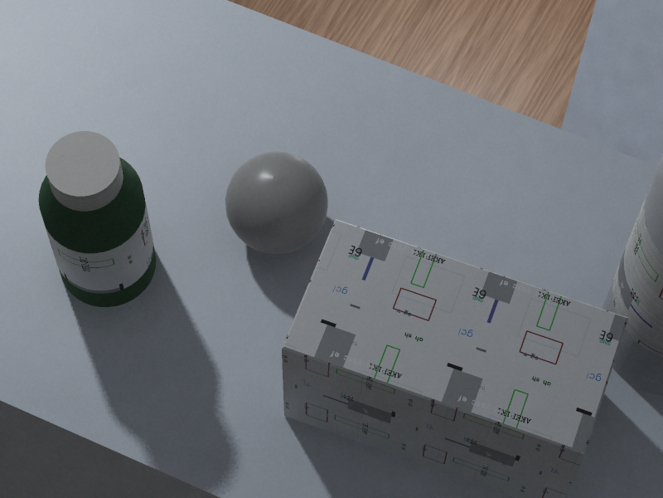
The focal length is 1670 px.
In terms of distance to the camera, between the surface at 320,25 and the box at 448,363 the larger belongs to the surface at 320,25.
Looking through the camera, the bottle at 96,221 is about 26.9 inches away.
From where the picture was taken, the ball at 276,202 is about 28.5 inches away.
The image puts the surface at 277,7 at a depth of 59.2 inches.
